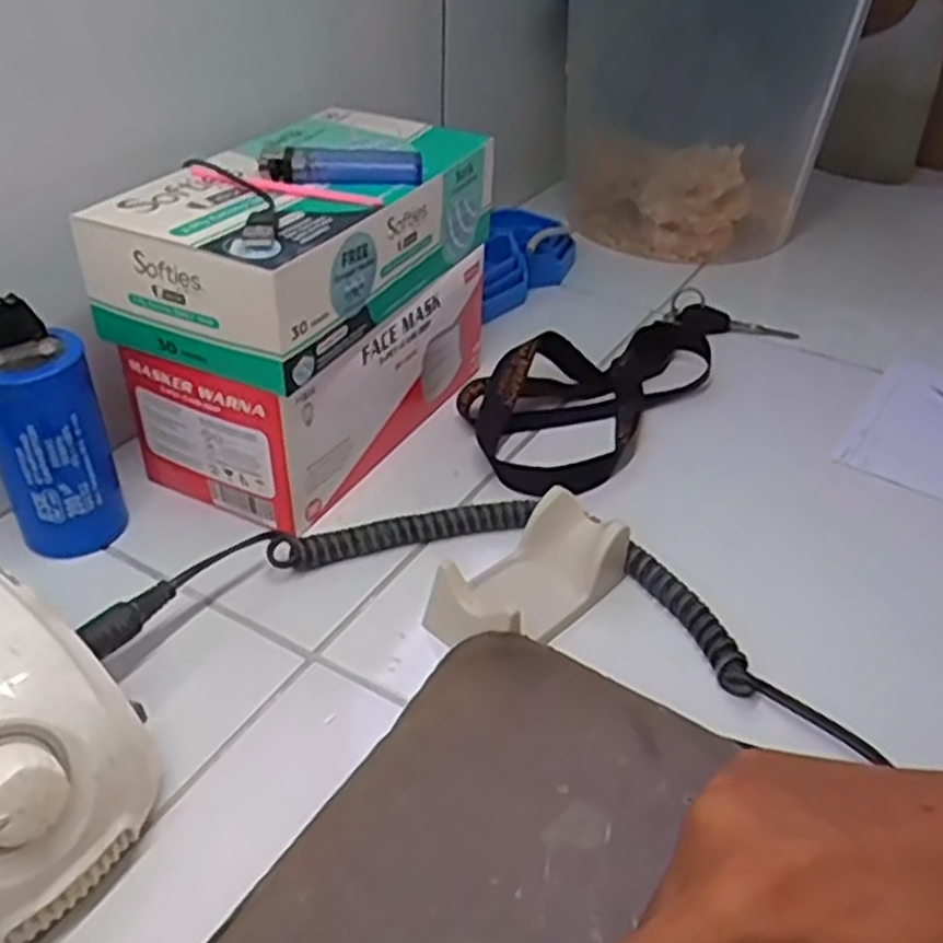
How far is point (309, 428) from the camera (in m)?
0.46
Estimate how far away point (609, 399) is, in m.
0.53
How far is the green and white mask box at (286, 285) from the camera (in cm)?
45.3
